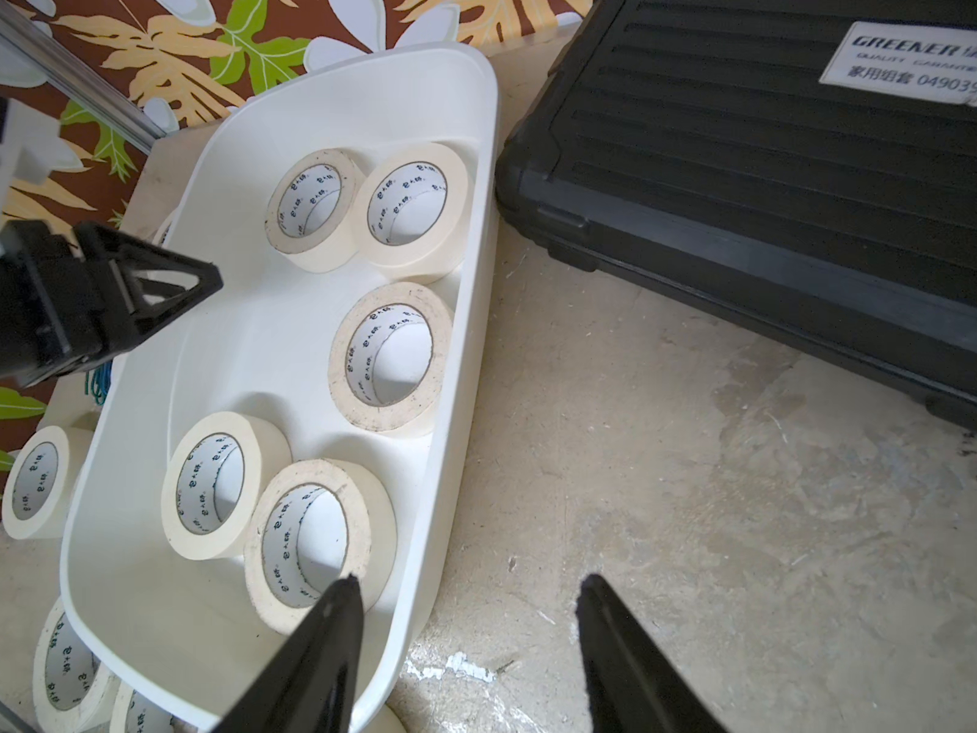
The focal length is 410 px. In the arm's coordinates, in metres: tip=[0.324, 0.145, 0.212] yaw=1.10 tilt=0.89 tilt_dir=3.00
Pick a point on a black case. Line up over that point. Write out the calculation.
Black case: pixel (842, 217)
Where the gripper would land: (580, 558)
Gap right in the picture ≈ 0.149 m
Gap up in the picture ≈ 0.149 m
Picture right, in the arm's axes = (cos(yaw), sin(yaw)) = (cos(1.10), sin(1.10)) = (0.454, 0.891)
Picture up, in the arm's axes = (-sin(yaw), cos(yaw)) = (-0.891, 0.454)
Move = gap right * picture right + gap up * picture up = 0.149 * (0.454, 0.891) + 0.149 * (-0.891, 0.454) = (-0.065, 0.200) m
New position = tip + move = (0.324, 0.145) + (-0.065, 0.200) = (0.259, 0.345) m
Distance to move = sqrt((-0.065)^2 + 0.200^2) = 0.210 m
Lined up before the move (within 0.02 m)? 0.210 >= 0.02, so no
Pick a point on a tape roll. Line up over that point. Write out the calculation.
Tape roll: pixel (289, 581)
Where the gripper would land: (580, 558)
Gap right in the picture ≈ -0.221 m
Gap up in the picture ≈ -0.020 m
Picture right, in the arm's axes = (cos(yaw), sin(yaw)) = (cos(1.10), sin(1.10)) = (0.454, 0.891)
Picture up, in the arm's axes = (-sin(yaw), cos(yaw)) = (-0.891, 0.454)
Move = gap right * picture right + gap up * picture up = -0.221 * (0.454, 0.891) + (-0.020) * (-0.891, 0.454) = (-0.083, -0.206) m
New position = tip + move = (0.324, 0.145) + (-0.083, -0.206) = (0.241, -0.061) m
Distance to move = sqrt((-0.083)^2 + (-0.206)^2) = 0.222 m
Lined up before the move (within 0.02 m)? 0.222 >= 0.02, so no
